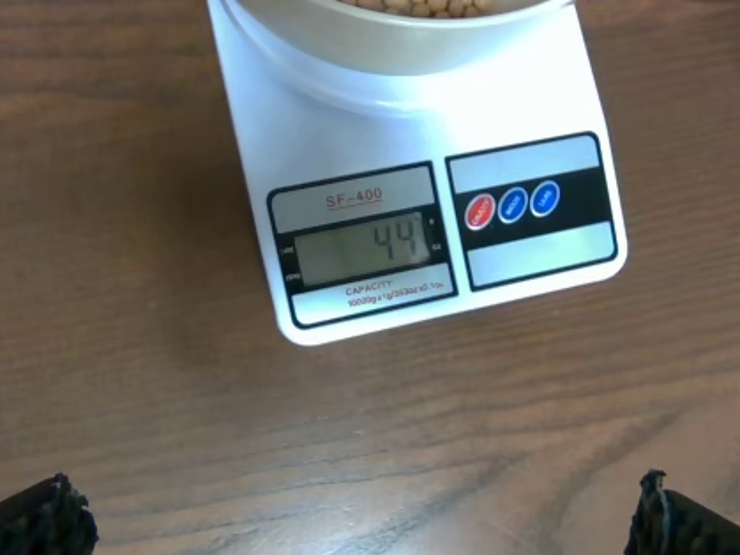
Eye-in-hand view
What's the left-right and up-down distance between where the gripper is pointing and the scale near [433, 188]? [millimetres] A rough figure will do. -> 28 mm right; 18 mm up
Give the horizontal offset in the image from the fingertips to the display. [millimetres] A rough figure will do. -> 4 mm left
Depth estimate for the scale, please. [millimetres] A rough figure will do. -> ~230 mm
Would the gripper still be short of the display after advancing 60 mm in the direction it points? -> yes
